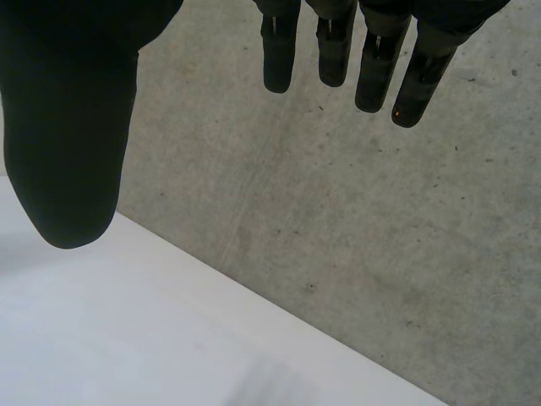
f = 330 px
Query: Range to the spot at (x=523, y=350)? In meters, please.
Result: 0.59
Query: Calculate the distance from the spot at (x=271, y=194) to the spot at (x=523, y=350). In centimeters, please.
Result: 54
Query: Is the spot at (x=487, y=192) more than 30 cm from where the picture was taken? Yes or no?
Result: Yes.
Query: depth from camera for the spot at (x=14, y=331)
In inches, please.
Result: 16
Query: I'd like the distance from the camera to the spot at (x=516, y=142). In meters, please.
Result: 0.57
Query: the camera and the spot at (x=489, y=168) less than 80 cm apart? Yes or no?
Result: Yes.
